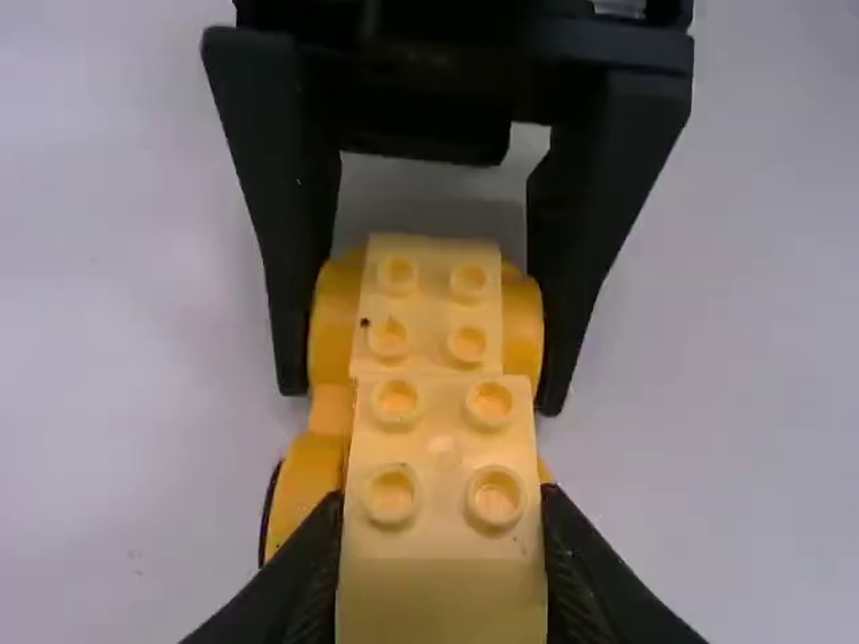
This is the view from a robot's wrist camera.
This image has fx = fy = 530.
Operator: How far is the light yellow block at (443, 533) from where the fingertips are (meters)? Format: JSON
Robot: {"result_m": 0.012}
